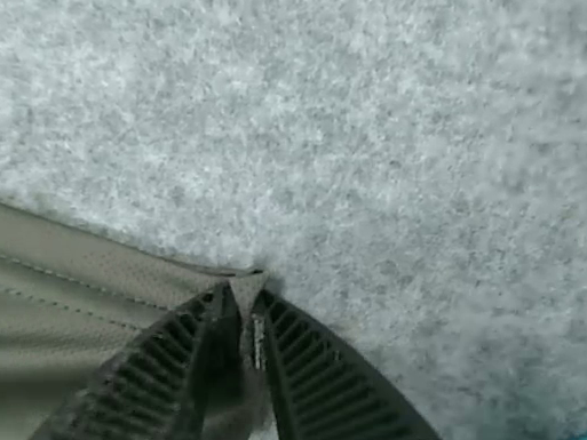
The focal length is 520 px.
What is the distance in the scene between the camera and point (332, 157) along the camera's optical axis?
121mm

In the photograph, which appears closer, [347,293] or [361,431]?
[361,431]

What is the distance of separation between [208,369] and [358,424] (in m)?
0.04

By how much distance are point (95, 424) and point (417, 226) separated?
81 millimetres

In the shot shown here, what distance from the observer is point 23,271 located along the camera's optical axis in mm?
119

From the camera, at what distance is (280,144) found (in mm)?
120

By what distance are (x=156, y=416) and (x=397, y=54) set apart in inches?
3.56

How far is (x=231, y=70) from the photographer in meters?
0.12

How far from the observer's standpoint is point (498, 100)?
0.12m

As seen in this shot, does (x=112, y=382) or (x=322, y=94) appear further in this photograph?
(x=322, y=94)

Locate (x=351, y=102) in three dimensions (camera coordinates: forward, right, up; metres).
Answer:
(0.120, 0.013, 0.027)

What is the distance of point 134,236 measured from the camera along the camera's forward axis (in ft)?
0.40

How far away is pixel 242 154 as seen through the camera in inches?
4.74

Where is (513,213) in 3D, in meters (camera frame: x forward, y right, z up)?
(0.125, 0.052, 0.002)

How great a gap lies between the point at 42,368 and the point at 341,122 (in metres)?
0.09

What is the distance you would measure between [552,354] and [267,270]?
0.07 meters

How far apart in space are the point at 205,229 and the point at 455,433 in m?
0.08

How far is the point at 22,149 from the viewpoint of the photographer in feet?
0.39

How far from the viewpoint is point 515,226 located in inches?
4.95

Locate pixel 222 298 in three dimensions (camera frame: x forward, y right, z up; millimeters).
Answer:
(117, -16, -18)
